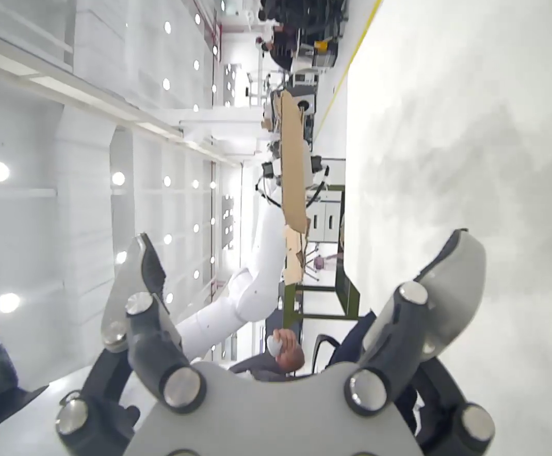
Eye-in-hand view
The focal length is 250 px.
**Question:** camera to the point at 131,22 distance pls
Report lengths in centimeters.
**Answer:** 398.4 centimeters

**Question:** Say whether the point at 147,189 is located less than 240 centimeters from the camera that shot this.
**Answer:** No

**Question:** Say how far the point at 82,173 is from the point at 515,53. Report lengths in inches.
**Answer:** 213.1 inches

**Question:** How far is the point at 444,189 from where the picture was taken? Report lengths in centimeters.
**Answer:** 25.9 centimeters

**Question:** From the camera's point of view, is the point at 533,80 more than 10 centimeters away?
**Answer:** Yes

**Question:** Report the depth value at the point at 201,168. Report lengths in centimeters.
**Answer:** 703.2 centimeters

